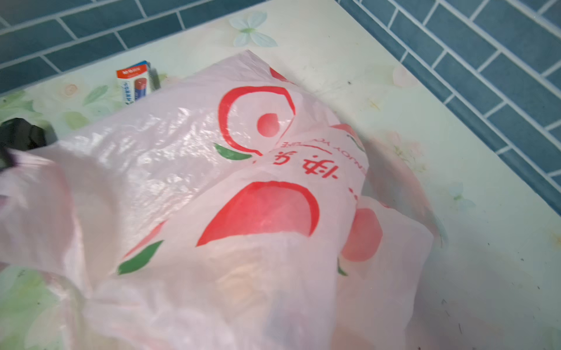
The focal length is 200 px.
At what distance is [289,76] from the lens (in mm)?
389

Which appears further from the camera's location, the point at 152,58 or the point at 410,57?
the point at 410,57

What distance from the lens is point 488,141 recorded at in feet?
1.193

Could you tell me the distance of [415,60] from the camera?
1.403 feet

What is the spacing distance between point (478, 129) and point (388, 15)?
297 millimetres

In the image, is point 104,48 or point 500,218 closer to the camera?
point 500,218

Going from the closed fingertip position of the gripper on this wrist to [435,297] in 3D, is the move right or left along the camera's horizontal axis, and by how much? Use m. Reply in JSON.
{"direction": "right", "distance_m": 0.203}

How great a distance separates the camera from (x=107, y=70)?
1.164ft

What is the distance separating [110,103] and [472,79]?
0.634 metres

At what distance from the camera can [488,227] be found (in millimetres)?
304

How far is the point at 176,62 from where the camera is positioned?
1.231 feet

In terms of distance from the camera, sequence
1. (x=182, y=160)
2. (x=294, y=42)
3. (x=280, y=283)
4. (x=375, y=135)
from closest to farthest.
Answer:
(x=280, y=283)
(x=182, y=160)
(x=375, y=135)
(x=294, y=42)

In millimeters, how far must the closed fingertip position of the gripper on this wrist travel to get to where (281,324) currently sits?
33

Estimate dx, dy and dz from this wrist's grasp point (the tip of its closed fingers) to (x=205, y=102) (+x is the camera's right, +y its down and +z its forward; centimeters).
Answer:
(-7.0, -11.6, 8.3)

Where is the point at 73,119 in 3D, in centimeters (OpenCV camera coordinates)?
(-33.5, -9.1, 31.5)

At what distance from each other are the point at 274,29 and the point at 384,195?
1.310 feet

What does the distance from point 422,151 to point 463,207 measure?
4.06 inches

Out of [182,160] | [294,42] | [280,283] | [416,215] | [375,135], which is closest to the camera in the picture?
[280,283]

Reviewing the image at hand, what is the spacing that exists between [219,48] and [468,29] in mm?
449

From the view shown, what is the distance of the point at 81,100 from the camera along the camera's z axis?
0.329 meters

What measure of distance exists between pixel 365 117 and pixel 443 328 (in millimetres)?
313

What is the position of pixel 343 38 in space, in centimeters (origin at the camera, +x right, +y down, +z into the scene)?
(14.0, -30.1, 44.6)

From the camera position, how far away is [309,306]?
68mm

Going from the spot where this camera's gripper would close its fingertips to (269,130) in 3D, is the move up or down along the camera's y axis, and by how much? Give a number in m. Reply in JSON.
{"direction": "up", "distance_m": 0.095}

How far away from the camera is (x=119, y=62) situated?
1.187 ft

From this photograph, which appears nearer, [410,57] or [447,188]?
[447,188]

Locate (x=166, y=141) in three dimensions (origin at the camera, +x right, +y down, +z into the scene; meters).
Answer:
(-0.100, -0.031, 0.170)
